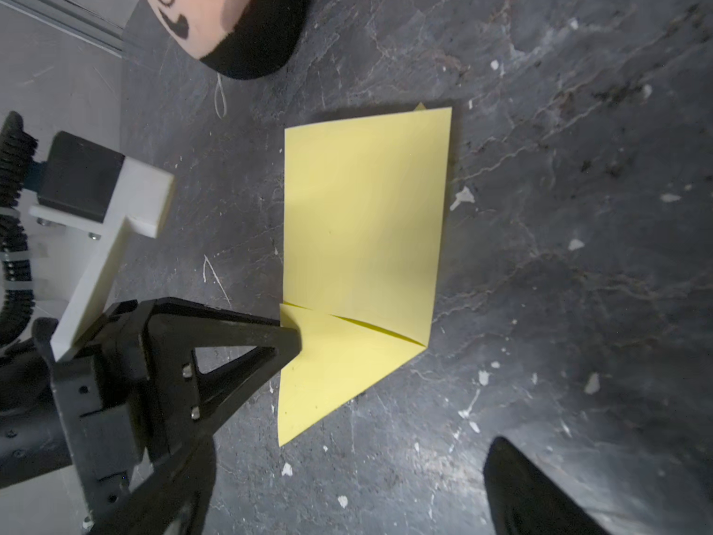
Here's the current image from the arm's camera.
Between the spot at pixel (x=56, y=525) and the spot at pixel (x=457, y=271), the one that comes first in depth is the spot at pixel (x=457, y=271).
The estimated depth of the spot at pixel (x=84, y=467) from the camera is 5 in.
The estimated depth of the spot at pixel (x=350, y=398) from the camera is 7 in.
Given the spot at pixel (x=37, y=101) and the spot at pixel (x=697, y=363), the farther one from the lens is the spot at pixel (x=37, y=101).
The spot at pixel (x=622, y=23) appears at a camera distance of 4 in.
